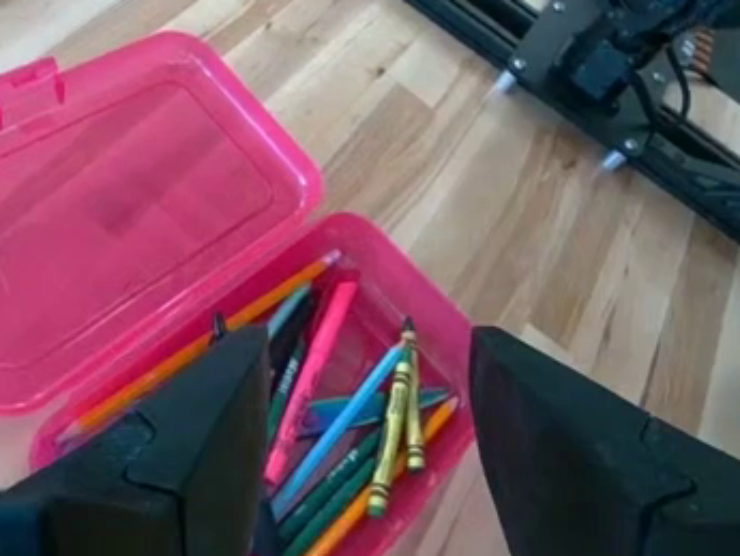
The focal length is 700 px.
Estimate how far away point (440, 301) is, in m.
0.38
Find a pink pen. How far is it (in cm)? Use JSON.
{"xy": [342, 297], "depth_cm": 39.6}
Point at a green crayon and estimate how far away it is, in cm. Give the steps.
Pixel: (361, 454)
Edges: (281, 536), (381, 436)
Size in the image = sqrt((381 - 281)^2 + (536 - 436)^2) = 141 px
True size ≈ 7.2 cm
Depth = focal length * true size / size in the image = 700 * 7.2 / 141 = 35.7 cm
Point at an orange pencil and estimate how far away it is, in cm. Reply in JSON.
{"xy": [357, 514], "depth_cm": 33.0}
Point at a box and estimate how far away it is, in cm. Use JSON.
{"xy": [84, 215], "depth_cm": 37.9}
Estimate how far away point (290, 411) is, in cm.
34.5
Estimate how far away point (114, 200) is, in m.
0.39
